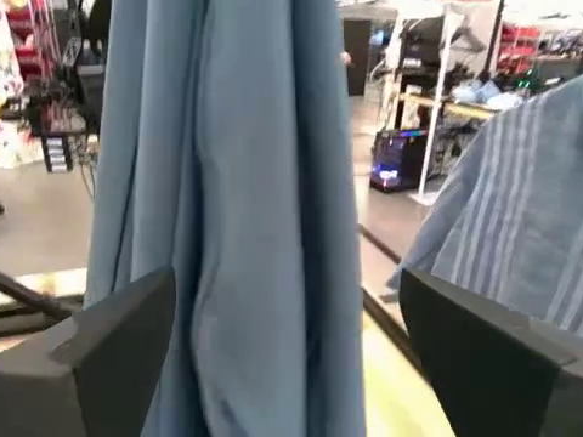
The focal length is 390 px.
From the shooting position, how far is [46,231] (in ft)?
9.15

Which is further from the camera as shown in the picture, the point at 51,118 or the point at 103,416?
the point at 51,118

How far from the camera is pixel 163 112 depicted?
0.12 metres

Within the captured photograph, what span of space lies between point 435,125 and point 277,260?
3814 millimetres

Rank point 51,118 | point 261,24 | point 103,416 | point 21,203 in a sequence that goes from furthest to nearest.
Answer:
point 21,203 → point 51,118 → point 261,24 → point 103,416

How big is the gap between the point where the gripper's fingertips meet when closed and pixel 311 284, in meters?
0.02

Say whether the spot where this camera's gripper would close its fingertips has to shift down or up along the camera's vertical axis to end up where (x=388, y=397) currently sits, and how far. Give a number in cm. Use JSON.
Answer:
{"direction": "down", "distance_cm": 22.3}

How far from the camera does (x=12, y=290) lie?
0.56m

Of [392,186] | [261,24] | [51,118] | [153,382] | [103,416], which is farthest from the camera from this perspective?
[392,186]

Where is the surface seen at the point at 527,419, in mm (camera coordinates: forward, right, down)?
(68, 39, 33)

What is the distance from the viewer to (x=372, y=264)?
8.631ft

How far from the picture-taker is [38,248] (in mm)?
2565

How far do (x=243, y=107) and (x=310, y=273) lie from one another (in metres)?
0.06

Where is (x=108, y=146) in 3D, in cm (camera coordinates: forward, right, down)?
(12.5, -6.1, -2.4)

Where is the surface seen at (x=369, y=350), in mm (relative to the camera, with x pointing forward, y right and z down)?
(624, 120, 205)

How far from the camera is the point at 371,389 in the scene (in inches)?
21.79

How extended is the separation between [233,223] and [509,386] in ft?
0.25

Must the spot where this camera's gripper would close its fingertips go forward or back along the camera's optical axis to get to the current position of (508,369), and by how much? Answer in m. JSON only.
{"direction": "back", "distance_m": 0.038}

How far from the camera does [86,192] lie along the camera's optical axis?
11.604 feet

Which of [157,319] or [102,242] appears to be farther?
[102,242]

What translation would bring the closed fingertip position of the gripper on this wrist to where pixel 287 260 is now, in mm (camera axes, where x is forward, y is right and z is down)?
(8, -2, -6)

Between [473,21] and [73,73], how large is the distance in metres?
3.69

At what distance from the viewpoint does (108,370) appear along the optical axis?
64 millimetres

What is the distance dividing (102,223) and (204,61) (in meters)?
0.06

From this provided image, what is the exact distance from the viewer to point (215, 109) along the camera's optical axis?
116 mm

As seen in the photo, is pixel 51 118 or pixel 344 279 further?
pixel 51 118

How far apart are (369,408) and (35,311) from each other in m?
0.53
